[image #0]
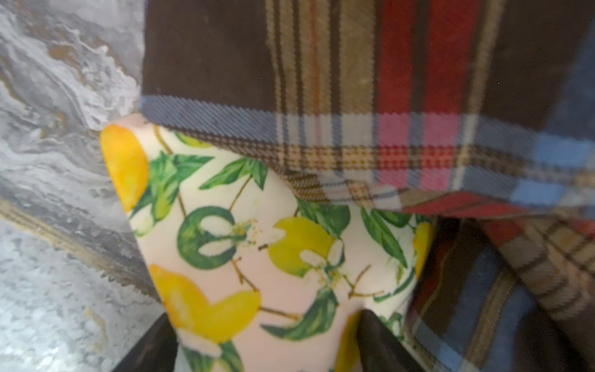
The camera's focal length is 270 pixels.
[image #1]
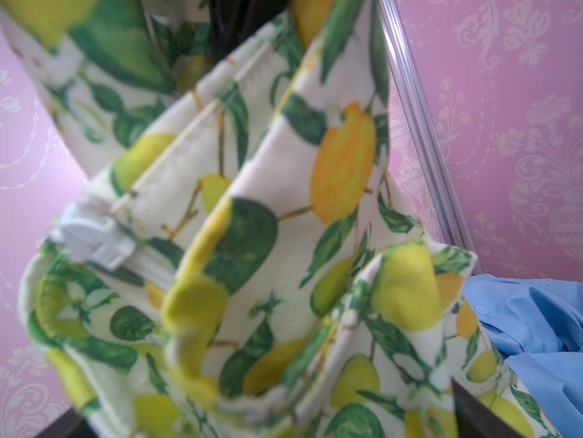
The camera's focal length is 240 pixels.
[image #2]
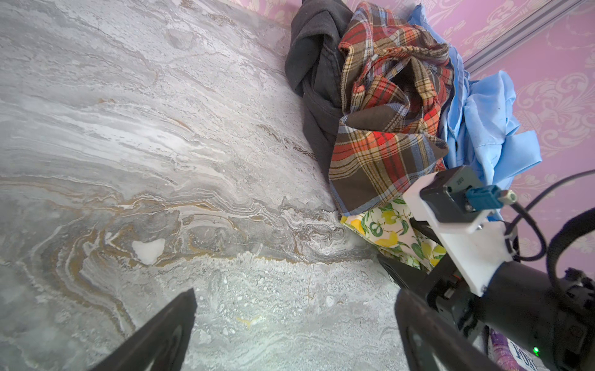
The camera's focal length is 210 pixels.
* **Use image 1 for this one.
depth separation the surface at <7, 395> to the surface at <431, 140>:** 24.8 centimeters
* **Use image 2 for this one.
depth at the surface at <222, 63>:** 26.2 centimeters
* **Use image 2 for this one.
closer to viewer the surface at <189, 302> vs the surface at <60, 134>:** the surface at <189, 302>
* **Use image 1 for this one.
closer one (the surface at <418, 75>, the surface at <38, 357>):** the surface at <38, 357>
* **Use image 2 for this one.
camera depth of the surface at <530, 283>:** 15.4 centimeters
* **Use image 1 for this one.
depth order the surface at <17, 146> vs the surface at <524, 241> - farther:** the surface at <524, 241>
